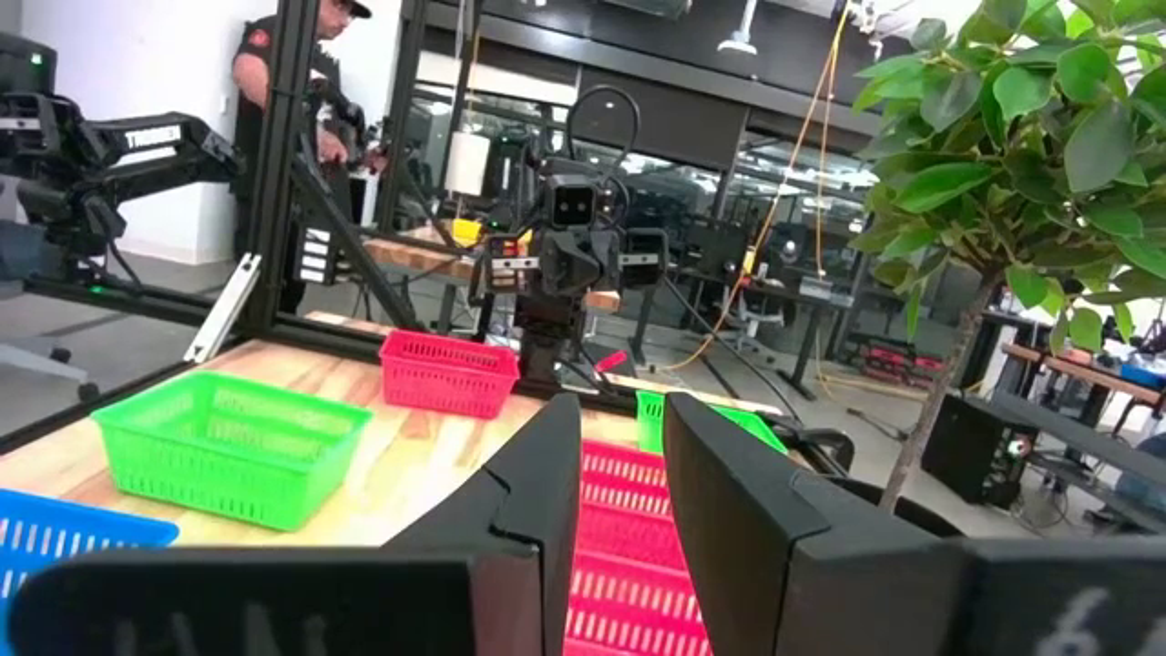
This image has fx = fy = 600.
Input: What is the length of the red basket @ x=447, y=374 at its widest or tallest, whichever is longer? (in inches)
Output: 5.5 inches
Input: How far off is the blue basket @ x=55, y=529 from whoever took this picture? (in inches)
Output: 11.6 inches
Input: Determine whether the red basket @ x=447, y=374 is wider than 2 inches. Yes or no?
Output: yes
